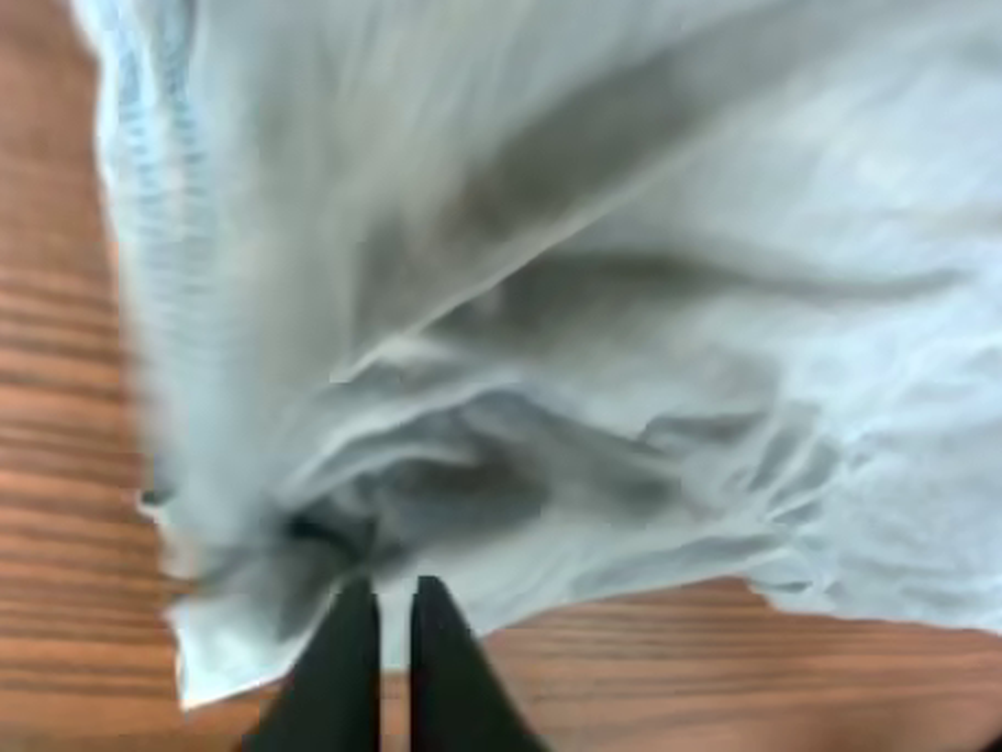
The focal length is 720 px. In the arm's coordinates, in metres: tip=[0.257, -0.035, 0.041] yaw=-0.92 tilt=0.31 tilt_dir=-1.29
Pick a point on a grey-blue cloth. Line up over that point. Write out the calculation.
Grey-blue cloth: pixel (611, 236)
Going straight down, the gripper lands at: (321, 394)
Gap right in the image ≈ 0.060 m
Gap up in the image ≈ 0.025 m
Image right, in the arm's axes = (cos(yaw), sin(yaw)) = (cos(-0.92), sin(-0.92)) = (0.606, -0.796)
Image up, in the arm's axes = (-sin(yaw), cos(yaw)) = (0.796, 0.606)
Move = gap right · image right + gap up · image up = 0.060 · (0.606, -0.796) + 0.025 · (0.796, 0.606) = (0.056, -0.033) m
Goal = tip + move = (0.257, -0.035) + (0.056, -0.033) = (0.313, -0.068) m
Distance to move = √(0.056² + (-0.033)²) = 0.065 m
Lined up already (within 0.02 m)? 0.065 ≥ 0.02, so no
